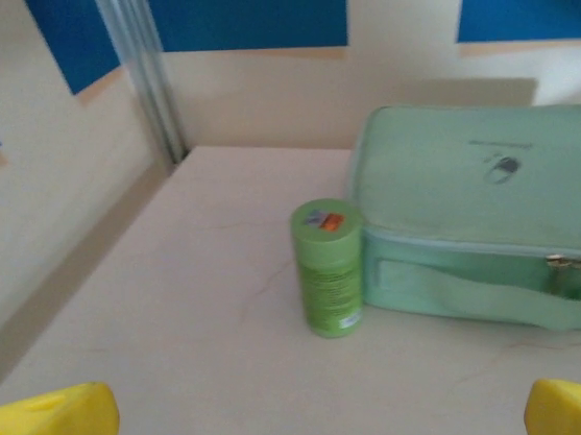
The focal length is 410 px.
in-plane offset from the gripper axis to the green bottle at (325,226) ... 0.005m right / 0.035m down
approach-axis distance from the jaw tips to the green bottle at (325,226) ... 0.189m
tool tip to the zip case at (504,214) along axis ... 0.211m
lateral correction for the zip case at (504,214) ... right
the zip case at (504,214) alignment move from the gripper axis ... 0.136m right / 0.034m down
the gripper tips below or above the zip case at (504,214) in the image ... below
